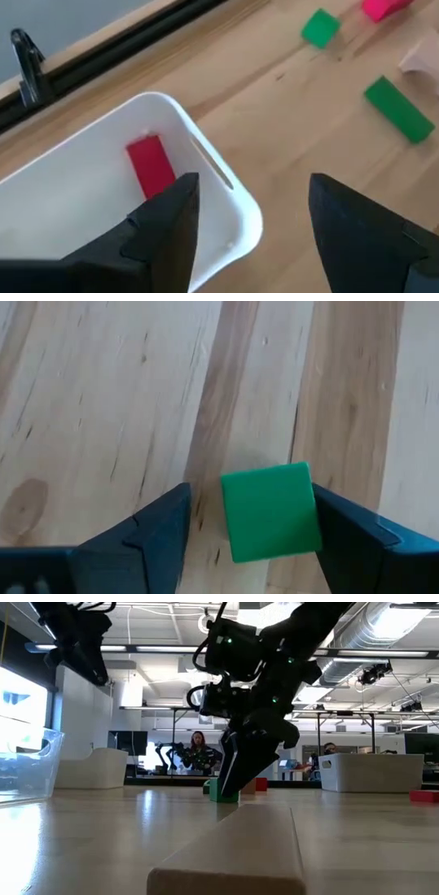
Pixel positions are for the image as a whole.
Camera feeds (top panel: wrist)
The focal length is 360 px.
Relative to the jaws and in their own frame, the white bin at [71, 202] is 15 cm to the left, 11 cm down and 18 cm forward.
